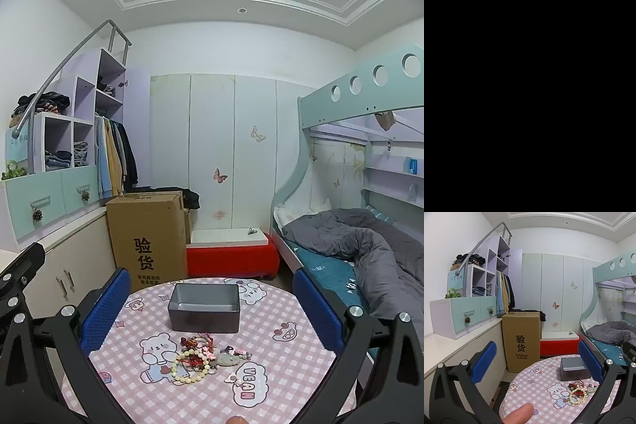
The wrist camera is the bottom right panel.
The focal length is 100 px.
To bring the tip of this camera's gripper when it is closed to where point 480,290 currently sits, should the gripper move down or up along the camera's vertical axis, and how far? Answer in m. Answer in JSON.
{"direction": "up", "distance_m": 0.299}

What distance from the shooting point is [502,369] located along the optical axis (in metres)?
1.15

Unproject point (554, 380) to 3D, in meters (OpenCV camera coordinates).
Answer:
(0.097, 0.270, 0.362)

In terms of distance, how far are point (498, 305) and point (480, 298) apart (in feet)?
1.18

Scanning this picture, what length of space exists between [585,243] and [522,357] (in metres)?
2.37

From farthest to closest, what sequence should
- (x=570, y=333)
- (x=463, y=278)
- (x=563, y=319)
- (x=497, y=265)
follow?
(x=563, y=319) > (x=570, y=333) > (x=497, y=265) > (x=463, y=278)

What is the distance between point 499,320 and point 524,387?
0.93 m

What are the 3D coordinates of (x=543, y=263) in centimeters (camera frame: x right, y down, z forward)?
(22.7, -96.8, 158.7)

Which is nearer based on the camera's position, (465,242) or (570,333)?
(465,242)

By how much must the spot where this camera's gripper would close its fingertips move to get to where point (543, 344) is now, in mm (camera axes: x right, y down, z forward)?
(189, 384, 1376)

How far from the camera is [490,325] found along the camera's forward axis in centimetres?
96.6

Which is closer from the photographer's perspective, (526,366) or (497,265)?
(526,366)

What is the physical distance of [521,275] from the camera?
63.09 inches

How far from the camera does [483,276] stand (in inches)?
36.67

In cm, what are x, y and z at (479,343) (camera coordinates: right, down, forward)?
(-40.5, 20.9, 71.6)

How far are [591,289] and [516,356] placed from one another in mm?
1721

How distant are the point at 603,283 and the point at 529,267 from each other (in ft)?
4.77

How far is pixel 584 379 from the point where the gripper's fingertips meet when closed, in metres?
0.39

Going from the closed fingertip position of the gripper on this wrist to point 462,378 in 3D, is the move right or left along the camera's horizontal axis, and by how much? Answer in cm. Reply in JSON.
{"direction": "left", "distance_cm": 5.9}

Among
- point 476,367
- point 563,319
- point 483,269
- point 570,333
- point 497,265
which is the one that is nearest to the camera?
point 476,367

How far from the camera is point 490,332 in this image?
0.91 m

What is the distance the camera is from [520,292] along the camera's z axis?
5.430 ft

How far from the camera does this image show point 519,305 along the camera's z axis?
1.70 meters

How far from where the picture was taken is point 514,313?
1.35 m

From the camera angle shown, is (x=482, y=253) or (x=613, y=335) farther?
(x=613, y=335)

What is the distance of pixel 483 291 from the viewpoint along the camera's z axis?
942mm

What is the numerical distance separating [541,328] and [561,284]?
854 mm
